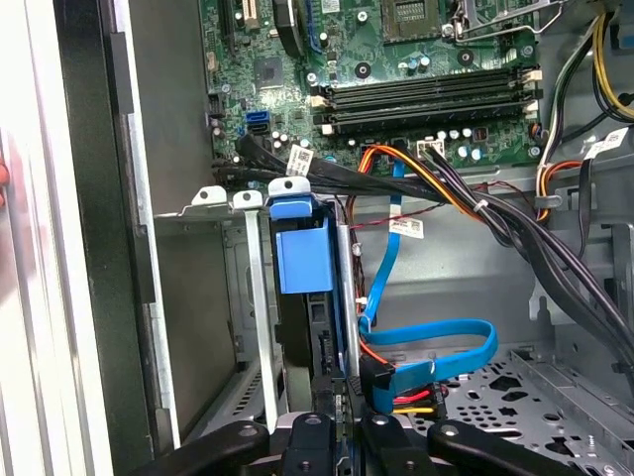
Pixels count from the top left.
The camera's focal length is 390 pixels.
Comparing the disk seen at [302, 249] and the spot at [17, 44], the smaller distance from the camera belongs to the disk seen at [302, 249].
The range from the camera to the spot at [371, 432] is 105 mm.
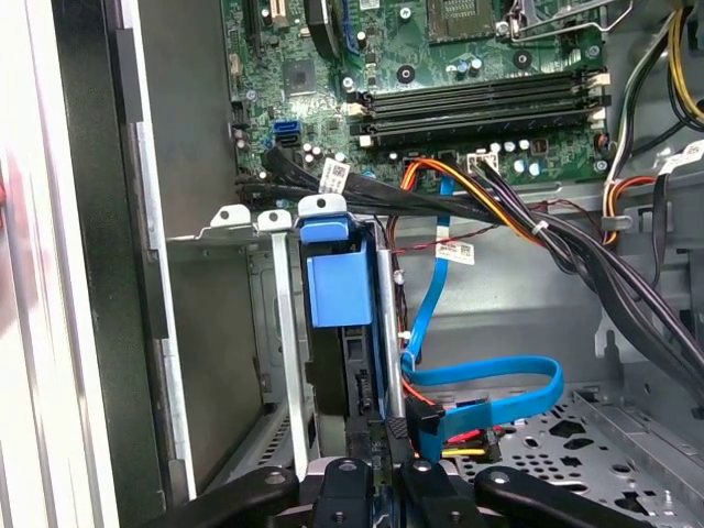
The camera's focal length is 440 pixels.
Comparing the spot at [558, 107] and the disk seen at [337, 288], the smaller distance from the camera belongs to the disk seen at [337, 288].
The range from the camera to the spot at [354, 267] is 158 mm.
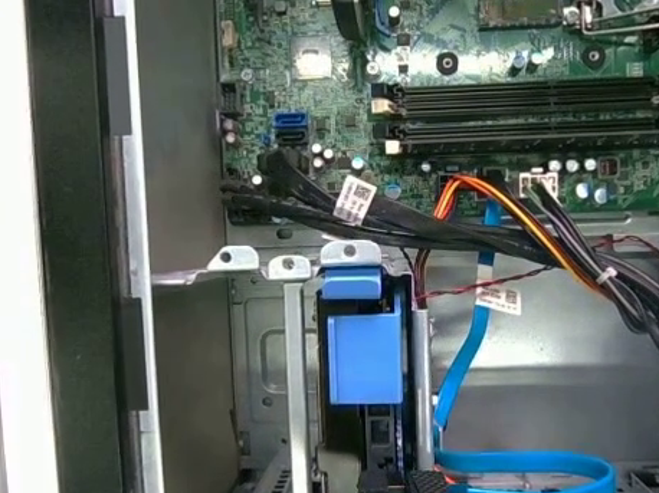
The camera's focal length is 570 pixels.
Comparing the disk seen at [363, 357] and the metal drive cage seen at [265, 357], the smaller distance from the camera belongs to the disk.
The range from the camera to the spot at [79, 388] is 156 mm.
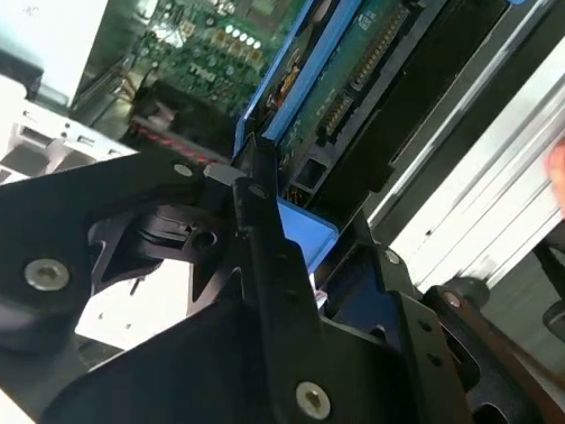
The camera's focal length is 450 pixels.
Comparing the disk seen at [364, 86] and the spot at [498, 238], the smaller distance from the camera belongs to the disk seen at [364, 86].
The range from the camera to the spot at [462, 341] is 114 mm.
